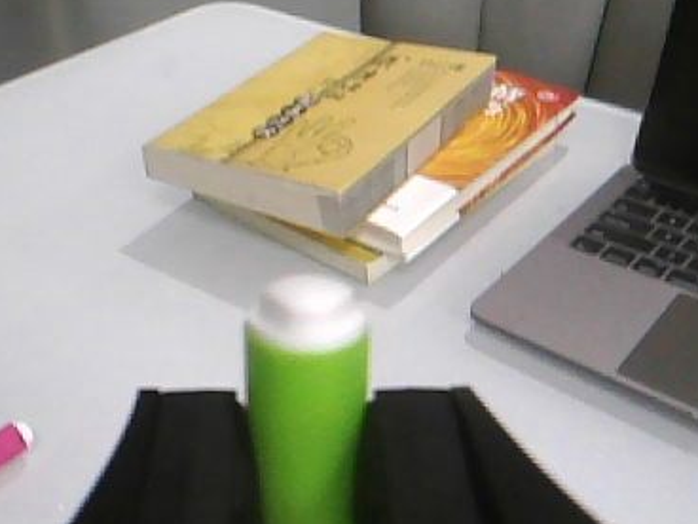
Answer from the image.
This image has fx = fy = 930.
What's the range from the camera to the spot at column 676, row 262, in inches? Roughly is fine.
I'd say 22 inches.
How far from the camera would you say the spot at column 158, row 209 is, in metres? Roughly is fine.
Approximately 0.62 metres.
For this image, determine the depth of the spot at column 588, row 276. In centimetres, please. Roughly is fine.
The spot at column 588, row 276 sits about 54 centimetres away.
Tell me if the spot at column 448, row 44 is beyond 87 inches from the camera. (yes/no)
no
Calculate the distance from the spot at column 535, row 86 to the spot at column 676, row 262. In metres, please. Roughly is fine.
Around 0.19 metres.
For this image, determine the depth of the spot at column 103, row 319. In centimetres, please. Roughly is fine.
52 centimetres from the camera.
